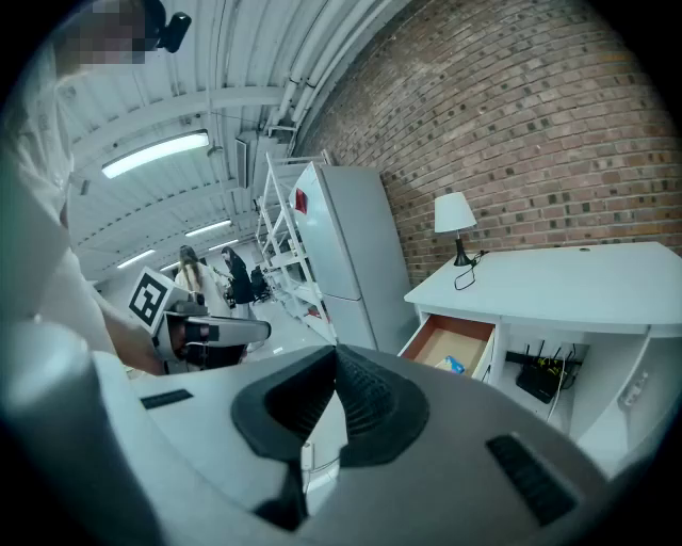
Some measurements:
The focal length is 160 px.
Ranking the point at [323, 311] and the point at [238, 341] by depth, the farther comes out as the point at [323, 311].
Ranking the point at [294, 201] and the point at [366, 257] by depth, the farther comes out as the point at [294, 201].
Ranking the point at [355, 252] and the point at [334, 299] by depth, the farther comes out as the point at [334, 299].
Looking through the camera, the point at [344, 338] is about 132.8 centimeters away.
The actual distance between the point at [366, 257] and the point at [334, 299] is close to 41.8 centimeters.
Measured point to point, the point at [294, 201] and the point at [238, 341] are 119.8 centimeters apart.
